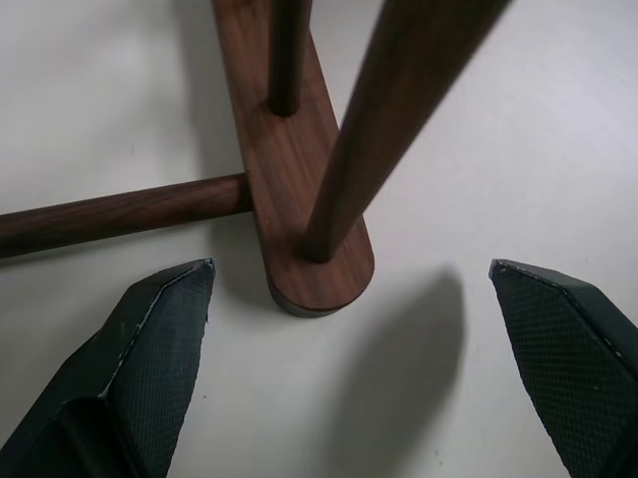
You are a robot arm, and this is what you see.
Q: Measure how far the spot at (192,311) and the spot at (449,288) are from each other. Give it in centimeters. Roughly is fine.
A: It's about 7 cm.
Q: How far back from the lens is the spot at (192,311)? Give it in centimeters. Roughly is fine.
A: Maybe 9 cm.
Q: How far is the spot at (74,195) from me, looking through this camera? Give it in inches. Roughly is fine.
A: Roughly 4 in from the viewpoint.
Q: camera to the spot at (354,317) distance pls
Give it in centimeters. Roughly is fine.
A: Close to 11 cm.
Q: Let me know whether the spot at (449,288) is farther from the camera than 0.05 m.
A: yes
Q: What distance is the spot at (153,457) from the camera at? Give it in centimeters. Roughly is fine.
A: Close to 7 cm.
